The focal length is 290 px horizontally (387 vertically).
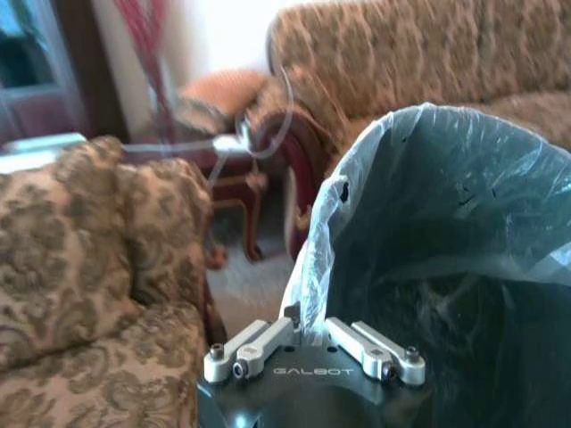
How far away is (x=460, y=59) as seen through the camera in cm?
172.7

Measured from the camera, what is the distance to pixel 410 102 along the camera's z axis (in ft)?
5.782

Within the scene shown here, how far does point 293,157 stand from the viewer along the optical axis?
1.312 meters

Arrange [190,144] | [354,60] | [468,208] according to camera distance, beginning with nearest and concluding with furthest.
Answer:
1. [468,208]
2. [190,144]
3. [354,60]

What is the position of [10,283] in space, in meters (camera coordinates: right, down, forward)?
(-0.683, 0.121, 0.704)

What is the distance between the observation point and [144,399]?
0.602m

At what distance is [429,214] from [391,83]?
1.675 metres

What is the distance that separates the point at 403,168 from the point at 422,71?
5.795 feet

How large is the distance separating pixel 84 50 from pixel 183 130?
0.703 m

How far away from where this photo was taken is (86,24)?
1.765 meters

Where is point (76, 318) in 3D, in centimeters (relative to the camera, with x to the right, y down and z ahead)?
(-52.7, 18.9, 71.0)

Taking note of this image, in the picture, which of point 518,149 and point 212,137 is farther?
point 212,137

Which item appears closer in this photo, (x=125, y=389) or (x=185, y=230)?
(x=125, y=389)

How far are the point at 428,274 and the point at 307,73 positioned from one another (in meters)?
1.258

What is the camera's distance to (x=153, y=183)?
0.852 metres

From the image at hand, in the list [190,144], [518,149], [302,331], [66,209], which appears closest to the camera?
[302,331]

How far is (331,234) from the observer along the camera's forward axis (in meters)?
0.196

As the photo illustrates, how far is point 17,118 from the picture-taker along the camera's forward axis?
167.9 centimetres

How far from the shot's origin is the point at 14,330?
2.274 ft

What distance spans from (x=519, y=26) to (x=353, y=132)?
112.7cm

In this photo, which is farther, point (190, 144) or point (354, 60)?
point (354, 60)

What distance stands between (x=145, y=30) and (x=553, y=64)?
246.6 cm

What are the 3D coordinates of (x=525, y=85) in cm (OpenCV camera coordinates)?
(142.9, -59.8, 173.0)
